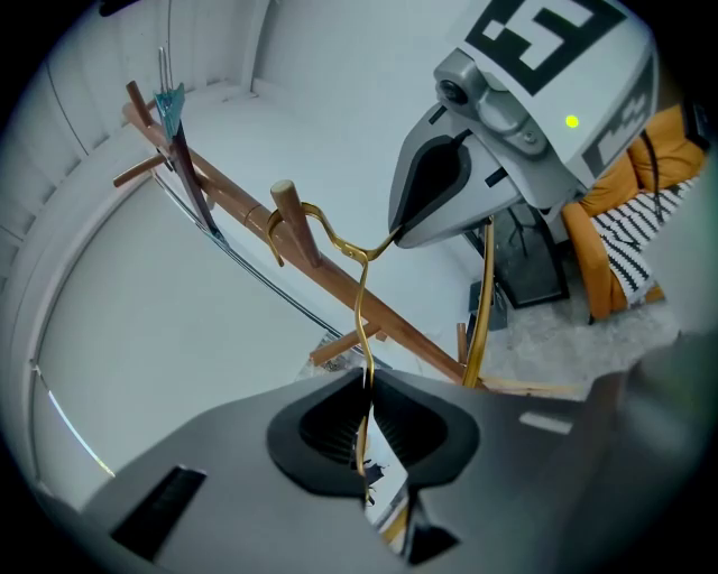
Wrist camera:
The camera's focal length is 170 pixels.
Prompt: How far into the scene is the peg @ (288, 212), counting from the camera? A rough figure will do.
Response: approx. 12 centimetres

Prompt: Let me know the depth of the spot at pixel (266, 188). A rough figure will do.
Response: approx. 73 centimetres

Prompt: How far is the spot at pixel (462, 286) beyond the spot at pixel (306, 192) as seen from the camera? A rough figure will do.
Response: approx. 41 centimetres

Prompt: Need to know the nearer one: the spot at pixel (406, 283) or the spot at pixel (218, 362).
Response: the spot at pixel (218, 362)

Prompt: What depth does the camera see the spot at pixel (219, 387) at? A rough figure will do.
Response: approx. 61 centimetres

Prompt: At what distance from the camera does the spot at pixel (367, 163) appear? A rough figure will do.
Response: approx. 106 centimetres

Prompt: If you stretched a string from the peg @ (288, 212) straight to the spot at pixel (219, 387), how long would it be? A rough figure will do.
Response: approx. 97 centimetres

